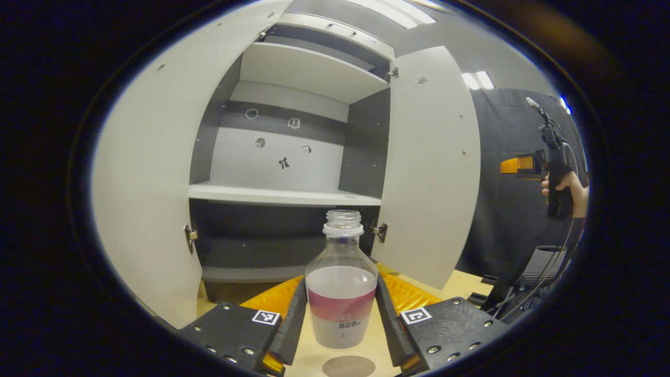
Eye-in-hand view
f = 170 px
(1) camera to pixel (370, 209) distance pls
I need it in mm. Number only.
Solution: 521
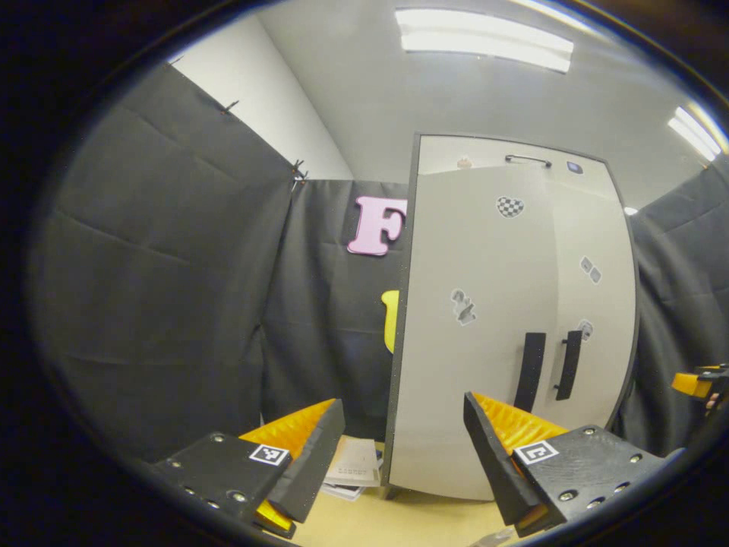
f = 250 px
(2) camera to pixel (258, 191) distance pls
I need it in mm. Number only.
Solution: 1016
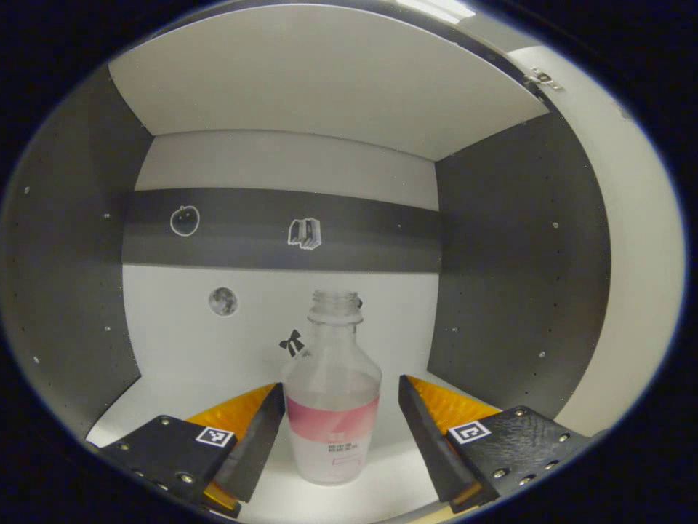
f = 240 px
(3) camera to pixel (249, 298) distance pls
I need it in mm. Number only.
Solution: 282
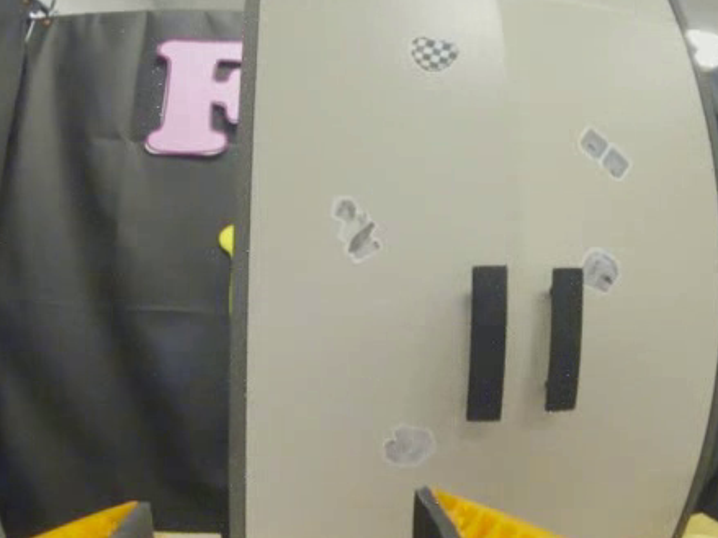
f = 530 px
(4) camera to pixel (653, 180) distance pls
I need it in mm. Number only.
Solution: 508
